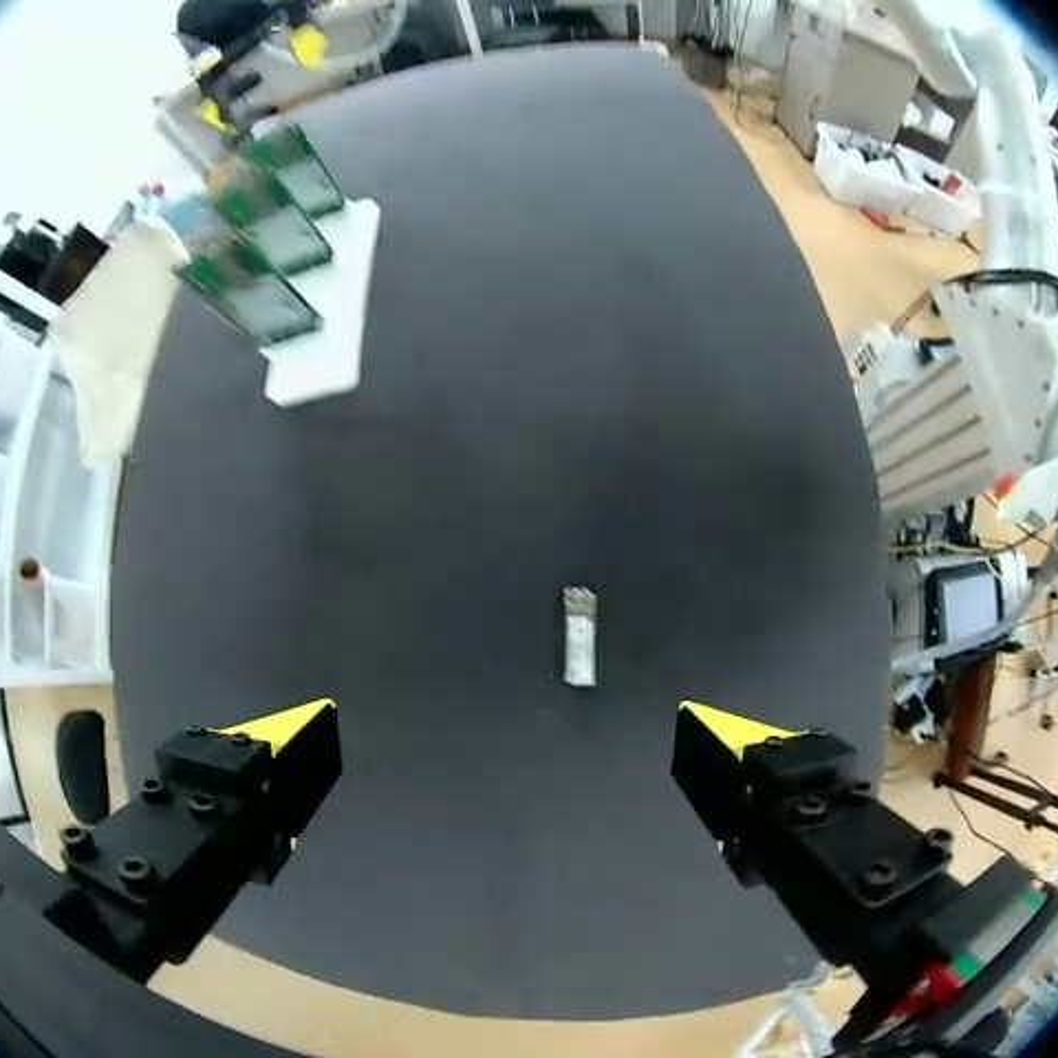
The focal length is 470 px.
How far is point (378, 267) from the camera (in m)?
0.350
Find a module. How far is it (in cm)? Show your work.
Position in the image: (580, 633)
Edges: (579, 587), (579, 686)
Apparent size = 686 - 587 = 99 px
Actual size ~ 5.8 cm
Distance from the camera = focal length * actual size / apparent size = 470 * 5.8 / 99 = 27.5 cm
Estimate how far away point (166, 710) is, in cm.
31.0
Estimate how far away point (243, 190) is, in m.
0.219
